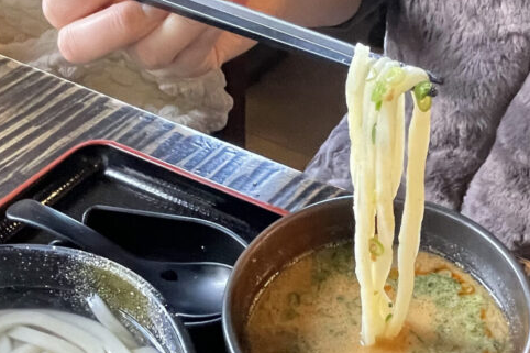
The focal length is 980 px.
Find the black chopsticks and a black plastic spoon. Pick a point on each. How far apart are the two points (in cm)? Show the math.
Black chopsticks: at (225, 14), depth ≈ 43.5 cm
Black plastic spoon: at (164, 275), depth ≈ 44.8 cm
Gap in the image plane ≈ 12.0 cm
Depth gap = 44.8 − 43.5 = 1.3 cm
Straight-line distance = √(gap in the image plane² + depth gap²) = √(12.0² + 1.3²) = 12.1 cm
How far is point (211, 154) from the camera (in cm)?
55.3
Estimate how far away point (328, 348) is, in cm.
42.2
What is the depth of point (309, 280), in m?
0.447
